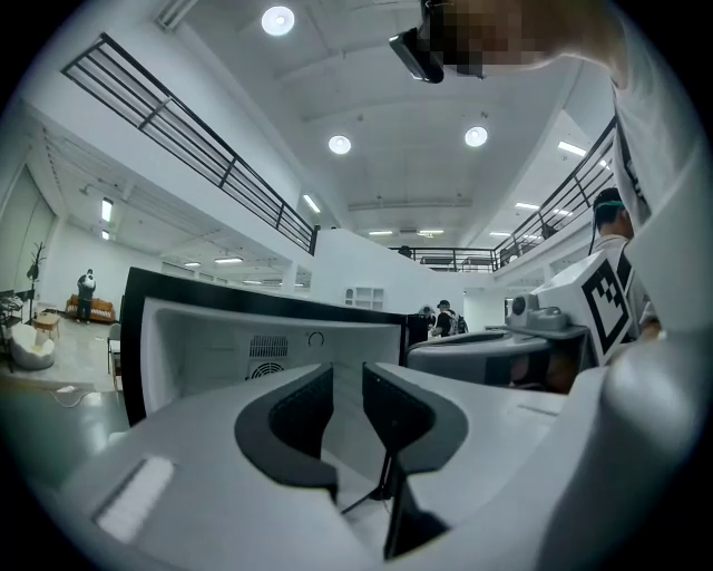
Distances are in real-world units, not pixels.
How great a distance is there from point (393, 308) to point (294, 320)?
3936mm

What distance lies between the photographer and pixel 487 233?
6.601 meters

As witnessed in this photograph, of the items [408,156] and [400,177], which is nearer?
[408,156]

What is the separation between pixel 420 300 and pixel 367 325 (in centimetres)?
398.3

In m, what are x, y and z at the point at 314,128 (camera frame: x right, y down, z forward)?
(-0.963, -4.114, 3.553)

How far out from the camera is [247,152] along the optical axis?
8.336ft

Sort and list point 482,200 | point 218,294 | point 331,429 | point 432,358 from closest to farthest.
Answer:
1. point 432,358
2. point 218,294
3. point 331,429
4. point 482,200

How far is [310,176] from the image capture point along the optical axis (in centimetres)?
442.5

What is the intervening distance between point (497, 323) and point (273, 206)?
8299 mm

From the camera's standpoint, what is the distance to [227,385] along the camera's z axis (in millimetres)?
268

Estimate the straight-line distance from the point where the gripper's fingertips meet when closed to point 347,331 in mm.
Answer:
318

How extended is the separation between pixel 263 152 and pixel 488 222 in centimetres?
804.3

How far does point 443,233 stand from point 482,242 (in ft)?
6.819

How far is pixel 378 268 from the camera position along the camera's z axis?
427.9 cm

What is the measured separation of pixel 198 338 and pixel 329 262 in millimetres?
4484

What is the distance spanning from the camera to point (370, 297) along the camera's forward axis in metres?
4.067

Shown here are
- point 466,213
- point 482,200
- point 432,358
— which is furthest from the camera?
point 466,213

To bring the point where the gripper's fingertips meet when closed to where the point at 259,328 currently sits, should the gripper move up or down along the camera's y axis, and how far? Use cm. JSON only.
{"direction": "down", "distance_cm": 4.6}

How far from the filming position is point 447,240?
8263 mm

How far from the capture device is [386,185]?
18.089ft

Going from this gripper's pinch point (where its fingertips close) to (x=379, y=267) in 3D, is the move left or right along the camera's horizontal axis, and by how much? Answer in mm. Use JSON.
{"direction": "right", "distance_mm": 723}

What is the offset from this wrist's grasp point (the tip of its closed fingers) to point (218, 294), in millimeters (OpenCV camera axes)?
(-128, -42, 21)

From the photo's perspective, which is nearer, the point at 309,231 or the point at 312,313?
the point at 312,313

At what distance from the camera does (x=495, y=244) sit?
701.8cm

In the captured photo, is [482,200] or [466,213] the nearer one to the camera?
[482,200]

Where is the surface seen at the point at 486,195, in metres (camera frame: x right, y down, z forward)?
(4.979, -3.187, 4.833)

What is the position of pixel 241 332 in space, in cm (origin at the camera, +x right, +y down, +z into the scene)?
(-22.5, 10.4, 30.4)
